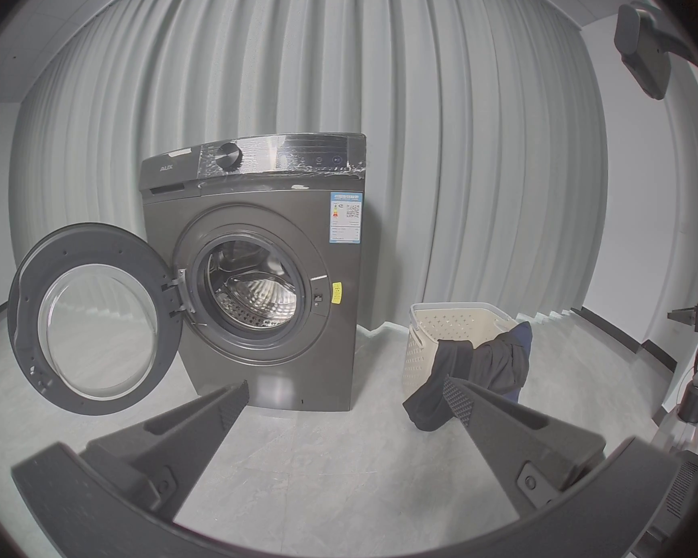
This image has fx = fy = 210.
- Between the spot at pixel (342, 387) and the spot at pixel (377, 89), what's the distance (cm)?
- around 124.5 centimeters
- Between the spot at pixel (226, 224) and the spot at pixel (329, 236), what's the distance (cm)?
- around 24.7 centimeters
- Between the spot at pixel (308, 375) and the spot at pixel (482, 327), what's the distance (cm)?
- around 70.5 centimeters
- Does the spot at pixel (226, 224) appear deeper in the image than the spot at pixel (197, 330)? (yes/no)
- no
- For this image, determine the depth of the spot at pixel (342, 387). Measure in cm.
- around 61.1 centimeters
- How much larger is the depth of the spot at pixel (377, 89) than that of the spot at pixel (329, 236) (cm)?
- around 31.3 centimeters
